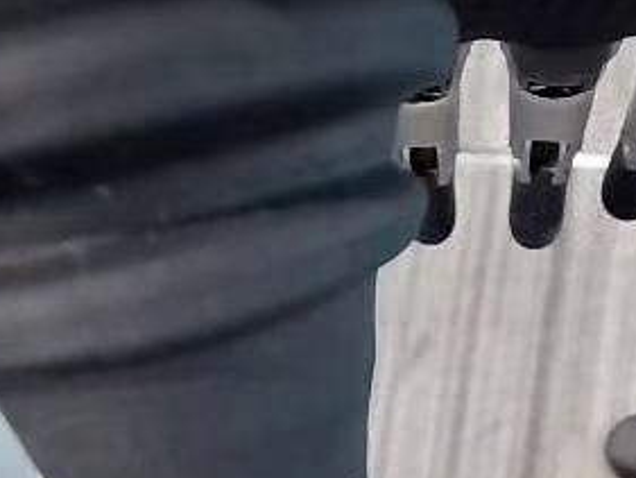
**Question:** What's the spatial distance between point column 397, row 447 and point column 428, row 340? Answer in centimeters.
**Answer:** Approximately 9.7 centimeters.

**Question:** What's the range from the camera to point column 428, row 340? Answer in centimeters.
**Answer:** Looks like 58.6 centimeters.

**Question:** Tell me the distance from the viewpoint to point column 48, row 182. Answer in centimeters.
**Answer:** The camera is 4.9 centimeters from point column 48, row 182.

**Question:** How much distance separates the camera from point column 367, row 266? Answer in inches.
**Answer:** Its depth is about 2.4 inches.

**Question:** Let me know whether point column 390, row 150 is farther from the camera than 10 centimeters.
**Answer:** No.

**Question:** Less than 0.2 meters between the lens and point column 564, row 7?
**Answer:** Yes.

